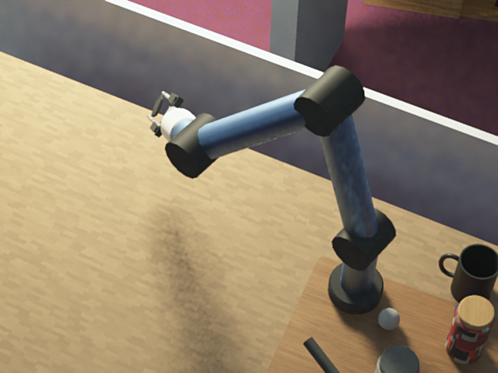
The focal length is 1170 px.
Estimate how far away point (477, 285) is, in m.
2.263
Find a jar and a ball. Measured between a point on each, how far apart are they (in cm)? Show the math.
Jar: pixel (470, 329), depth: about 215.1 cm
Ball: pixel (389, 318), depth: about 226.8 cm
Gap in the image plane: about 13.5 cm
Depth gap = 226.8 - 215.1 = 11.7 cm
Total distance = sqrt(gap in the image plane^2 + depth gap^2) = sqrt(13.5^2 + 11.7^2) = 17.9 cm
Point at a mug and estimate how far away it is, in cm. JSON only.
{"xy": [476, 266], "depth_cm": 235.0}
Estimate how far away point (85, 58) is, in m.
2.844
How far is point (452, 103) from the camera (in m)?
3.535
